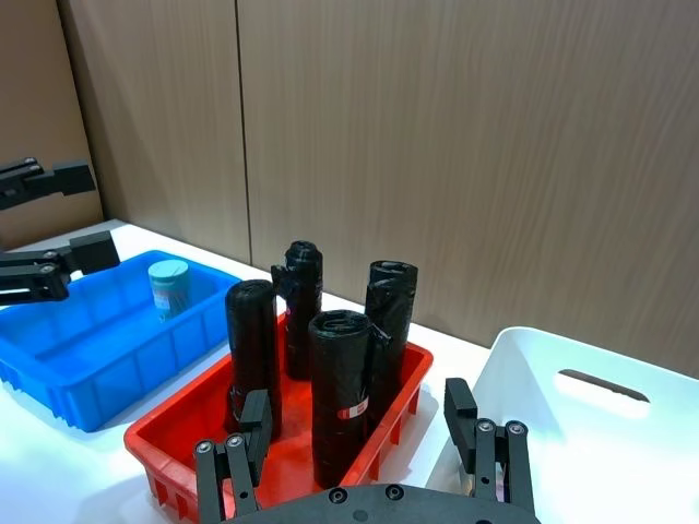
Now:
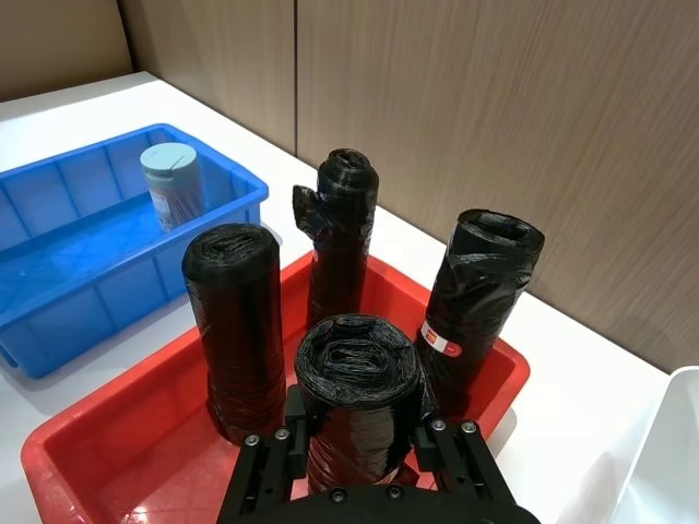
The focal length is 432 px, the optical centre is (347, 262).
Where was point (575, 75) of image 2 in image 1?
[424, 187]
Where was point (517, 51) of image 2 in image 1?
[390, 177]
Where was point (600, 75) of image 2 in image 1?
[437, 185]
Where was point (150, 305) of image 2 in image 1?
[166, 372]
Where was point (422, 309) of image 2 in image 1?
hidden
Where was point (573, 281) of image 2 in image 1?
[460, 314]
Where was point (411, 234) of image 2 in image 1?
[347, 305]
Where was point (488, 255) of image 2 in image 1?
[389, 279]
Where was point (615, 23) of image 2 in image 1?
[436, 159]
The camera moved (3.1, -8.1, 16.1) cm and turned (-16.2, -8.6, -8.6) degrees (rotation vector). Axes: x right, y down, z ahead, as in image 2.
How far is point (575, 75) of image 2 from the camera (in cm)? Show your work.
Match in image 1: (424, 187)
Lens distortion: small
Without the rotation = (424, 187) rotated by (16.2, 8.6, 8.6) degrees = (526, 65)
Shift in x = 526 - 575 = -49 px
Pixels from centre = 526 - 347 = 179 px
Depth = (focal length * move right - pixels from centre * move ahead) / shift = (432 * 3.1 - 179 * 16.1) / (-49) = (1339.2 - 2881.9) / (-49) = -1542.7 / (-49) = 31.5 cm
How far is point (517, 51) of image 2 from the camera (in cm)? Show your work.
Match in image 1: (390, 177)
Lens distortion: small
Without the rotation = (390, 177) rotated by (16.2, 8.6, 8.6) degrees = (489, 48)
Shift in x = 489 - 517 = -28 px
Pixels from centre = 489 - 347 = 142 px
Depth = (focal length * move right - pixels from centre * move ahead) / shift = (432 * 3.1 - 142 * 16.1) / (-28) = (1339.2 - 2286.2) / (-28) = -947 / (-28) = 33.8 cm
